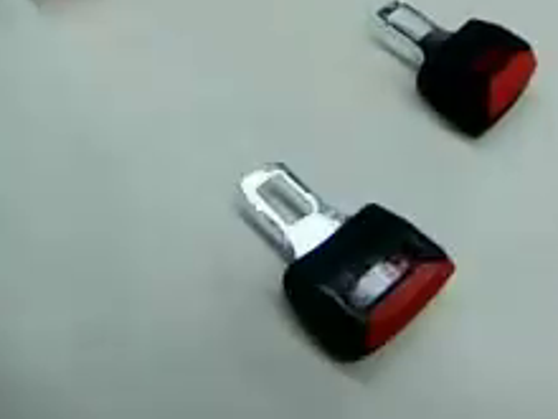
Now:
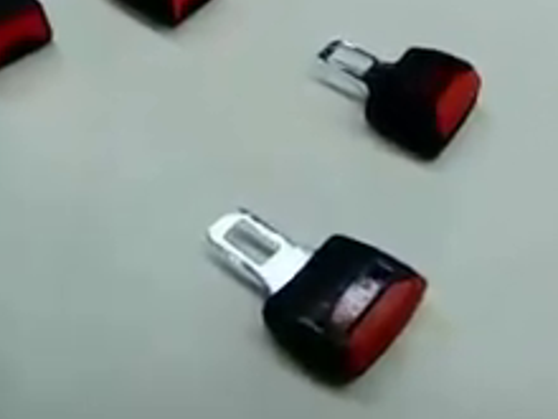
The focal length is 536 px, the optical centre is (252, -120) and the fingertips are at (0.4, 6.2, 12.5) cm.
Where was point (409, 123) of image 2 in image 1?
[460, 97]
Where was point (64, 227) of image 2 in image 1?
[93, 160]
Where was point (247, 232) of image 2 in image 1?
[280, 188]
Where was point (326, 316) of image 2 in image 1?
[349, 289]
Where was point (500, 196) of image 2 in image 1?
[538, 186]
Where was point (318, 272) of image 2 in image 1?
[347, 241]
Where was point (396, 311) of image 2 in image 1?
[420, 291]
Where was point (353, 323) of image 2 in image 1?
[376, 299]
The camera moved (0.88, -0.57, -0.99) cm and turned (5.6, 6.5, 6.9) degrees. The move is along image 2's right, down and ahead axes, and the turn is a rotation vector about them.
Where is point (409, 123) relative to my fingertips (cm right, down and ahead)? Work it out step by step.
Same point in image 1: (460, 97)
Lens distortion: too large to triangulate
Depth by eye ≈ 22.5 cm
Right of the camera ≈ 7.4 cm
Down from the camera ≈ 11.3 cm
Offset = (right, down, depth) − fingertips = (7.4, 11.3, 22.5) − (0.4, 6.2, 12.5) = (7.0, 5.1, 10.0) cm
Would closing now pinch that exact spot? no
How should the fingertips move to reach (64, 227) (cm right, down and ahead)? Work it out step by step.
Same point in image 1: (93, 160)
Lens distortion: too large to triangulate
Depth by eye ≈ 19.2 cm
Right of the camera ≈ -8.4 cm
Down from the camera ≈ 15.5 cm
Offset = (right, down, depth) − fingertips = (-8.4, 15.5, 19.2) − (0.4, 6.2, 12.5) = (-8.8, 9.3, 6.7) cm
Would closing now pinch that exact spot? no
